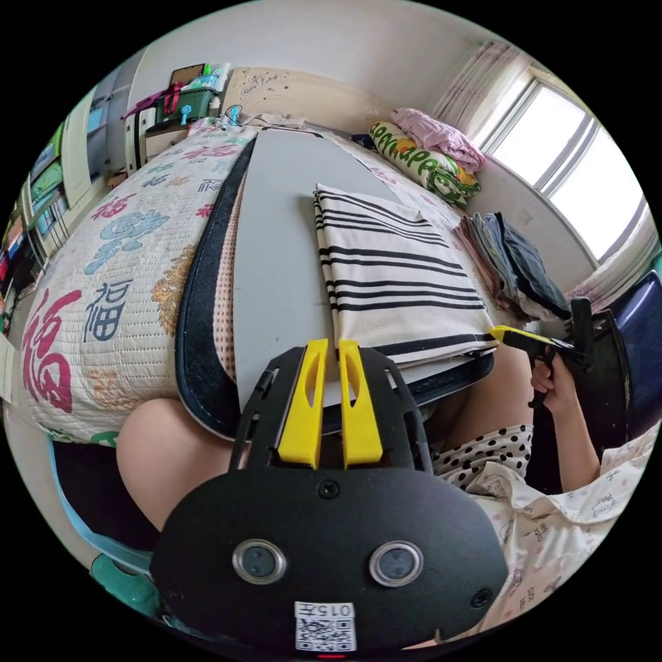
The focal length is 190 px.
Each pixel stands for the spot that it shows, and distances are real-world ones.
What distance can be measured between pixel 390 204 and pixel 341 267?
0.296 m

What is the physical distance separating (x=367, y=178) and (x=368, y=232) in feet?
1.652

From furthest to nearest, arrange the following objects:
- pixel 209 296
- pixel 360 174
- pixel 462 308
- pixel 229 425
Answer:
pixel 360 174 > pixel 462 308 > pixel 209 296 > pixel 229 425

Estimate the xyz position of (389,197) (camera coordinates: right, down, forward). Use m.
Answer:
(0.184, -0.455, 0.517)

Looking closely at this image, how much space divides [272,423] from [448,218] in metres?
1.156

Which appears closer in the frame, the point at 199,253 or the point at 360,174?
the point at 199,253

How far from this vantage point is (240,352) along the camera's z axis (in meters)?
0.180

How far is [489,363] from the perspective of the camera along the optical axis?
0.308 metres

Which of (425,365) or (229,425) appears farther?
(425,365)

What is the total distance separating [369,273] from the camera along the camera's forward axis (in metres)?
0.257

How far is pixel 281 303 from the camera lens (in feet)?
0.716

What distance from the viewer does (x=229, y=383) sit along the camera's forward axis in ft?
0.550

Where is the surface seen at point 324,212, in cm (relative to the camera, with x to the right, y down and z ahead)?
(-1.4, -21.2, 28.9)

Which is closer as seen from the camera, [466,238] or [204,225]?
[204,225]

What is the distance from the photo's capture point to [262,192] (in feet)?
1.051

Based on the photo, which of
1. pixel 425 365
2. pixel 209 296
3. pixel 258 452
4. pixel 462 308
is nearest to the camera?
pixel 258 452

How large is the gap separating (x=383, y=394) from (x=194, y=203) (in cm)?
46.0

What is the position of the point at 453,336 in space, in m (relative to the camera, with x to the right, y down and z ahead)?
(0.179, -0.003, 0.255)

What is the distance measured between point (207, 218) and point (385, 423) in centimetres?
39.5

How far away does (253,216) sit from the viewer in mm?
274

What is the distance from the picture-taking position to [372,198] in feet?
1.198

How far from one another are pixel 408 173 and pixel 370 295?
1.516 metres

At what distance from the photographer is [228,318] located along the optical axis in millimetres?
195
